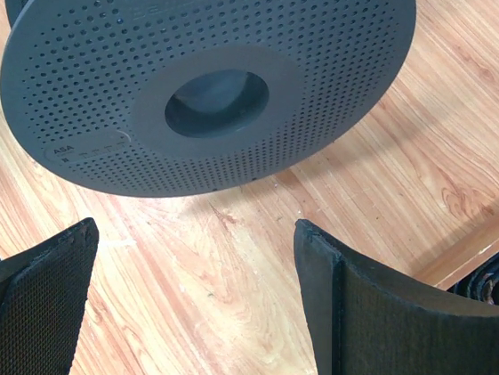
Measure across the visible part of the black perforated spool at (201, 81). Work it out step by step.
Actual span ≈ 18.1 cm
Endpoints: (1, 81), (391, 81)
Span in pixels = 391 - 1 = 390 px
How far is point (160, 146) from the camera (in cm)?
20.1
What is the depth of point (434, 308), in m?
0.065
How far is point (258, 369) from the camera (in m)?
0.312
